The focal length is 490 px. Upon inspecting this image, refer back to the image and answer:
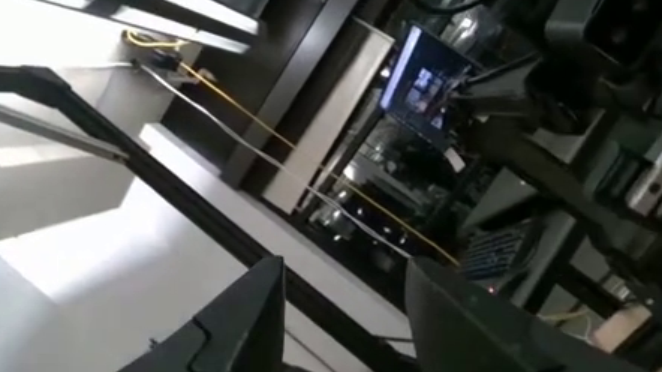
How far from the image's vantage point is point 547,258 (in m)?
1.098

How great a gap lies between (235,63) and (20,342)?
2.392 meters

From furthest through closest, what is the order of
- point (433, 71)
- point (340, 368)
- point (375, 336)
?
point (340, 368) → point (433, 71) → point (375, 336)

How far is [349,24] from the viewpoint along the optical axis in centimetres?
356.9

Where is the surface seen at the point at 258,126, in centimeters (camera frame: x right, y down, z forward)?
(-56.7, -45.8, 377.2)

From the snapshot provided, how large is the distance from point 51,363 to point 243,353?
3.400 m

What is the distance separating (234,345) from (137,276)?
11.736 ft

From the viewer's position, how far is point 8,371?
2886mm

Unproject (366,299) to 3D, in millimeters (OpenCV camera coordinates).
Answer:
(269, 880, 3793)

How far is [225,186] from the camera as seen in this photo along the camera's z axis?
154.05 inches

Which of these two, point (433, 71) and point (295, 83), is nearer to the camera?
point (433, 71)

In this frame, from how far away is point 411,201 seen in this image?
146.90 inches

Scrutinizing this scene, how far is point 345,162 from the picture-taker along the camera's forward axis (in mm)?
3794

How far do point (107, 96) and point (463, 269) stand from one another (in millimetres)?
2642

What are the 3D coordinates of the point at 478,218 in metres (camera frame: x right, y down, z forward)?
(0.478, 0.106, 1.607)

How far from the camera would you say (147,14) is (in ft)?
5.614

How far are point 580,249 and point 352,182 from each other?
2.626m

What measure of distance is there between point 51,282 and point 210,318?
333.8cm

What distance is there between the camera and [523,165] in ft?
2.160

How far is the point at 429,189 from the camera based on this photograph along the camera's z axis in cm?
368.9

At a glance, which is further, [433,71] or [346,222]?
[346,222]

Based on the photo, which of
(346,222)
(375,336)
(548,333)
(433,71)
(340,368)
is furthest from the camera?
(346,222)

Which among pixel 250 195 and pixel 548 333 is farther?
pixel 250 195
